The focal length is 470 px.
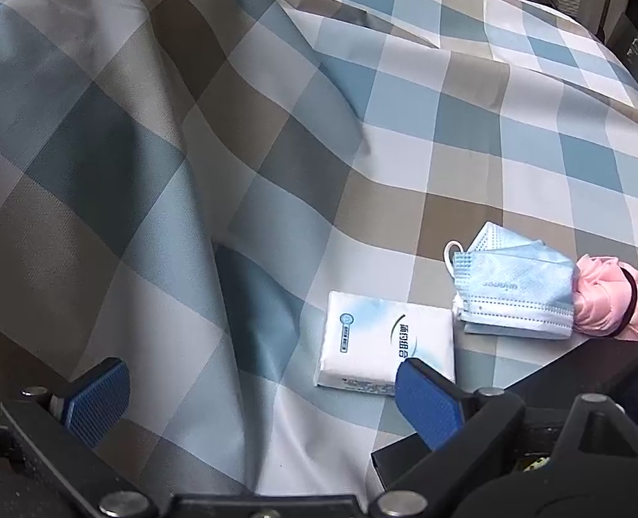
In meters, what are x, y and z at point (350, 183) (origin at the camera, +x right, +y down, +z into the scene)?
(0.024, -0.056, 0.350)

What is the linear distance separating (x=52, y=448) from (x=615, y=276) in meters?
0.304

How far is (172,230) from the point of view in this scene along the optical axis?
0.218 meters

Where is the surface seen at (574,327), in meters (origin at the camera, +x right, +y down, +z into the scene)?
(0.166, 0.044, 0.271)

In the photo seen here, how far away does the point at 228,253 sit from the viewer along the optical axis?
266mm

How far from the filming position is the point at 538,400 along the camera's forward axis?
0.218 metres

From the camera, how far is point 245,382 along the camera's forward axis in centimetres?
24.2

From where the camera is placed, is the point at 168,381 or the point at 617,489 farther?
the point at 168,381

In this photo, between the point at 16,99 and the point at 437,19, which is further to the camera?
the point at 437,19

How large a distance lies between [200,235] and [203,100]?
0.327 feet

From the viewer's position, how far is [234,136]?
0.296 meters

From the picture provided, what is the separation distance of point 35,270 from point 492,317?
23.4 cm

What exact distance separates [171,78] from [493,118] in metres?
0.300

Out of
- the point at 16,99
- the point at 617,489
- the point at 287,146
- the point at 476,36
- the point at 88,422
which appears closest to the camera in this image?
the point at 617,489

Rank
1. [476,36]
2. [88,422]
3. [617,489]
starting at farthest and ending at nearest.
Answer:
[476,36] → [88,422] → [617,489]

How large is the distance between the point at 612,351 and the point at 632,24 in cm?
110.0

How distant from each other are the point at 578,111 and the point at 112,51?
42.7cm

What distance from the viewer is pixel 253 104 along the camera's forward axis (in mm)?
315

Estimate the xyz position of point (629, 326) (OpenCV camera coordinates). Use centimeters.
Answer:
(20.0, 4.2, 25.3)

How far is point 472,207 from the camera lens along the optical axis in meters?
0.347

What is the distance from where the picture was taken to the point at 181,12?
0.264 m

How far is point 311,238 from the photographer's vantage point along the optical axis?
11.93 inches

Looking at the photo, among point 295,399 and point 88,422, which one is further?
point 295,399
